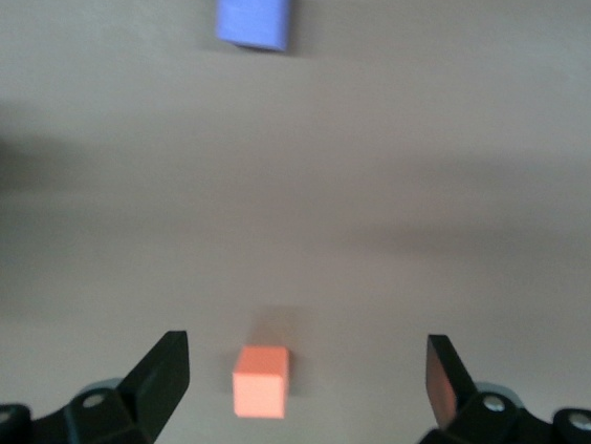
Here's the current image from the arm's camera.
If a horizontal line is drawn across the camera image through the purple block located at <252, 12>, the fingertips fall below it.
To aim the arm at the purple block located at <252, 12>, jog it 71 mm left and 209 mm up.
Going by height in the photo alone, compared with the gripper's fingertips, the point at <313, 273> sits higher.
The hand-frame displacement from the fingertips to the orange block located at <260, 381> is 84 mm left, 216 mm down and 324 mm forward.
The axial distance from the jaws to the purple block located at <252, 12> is 256 mm.
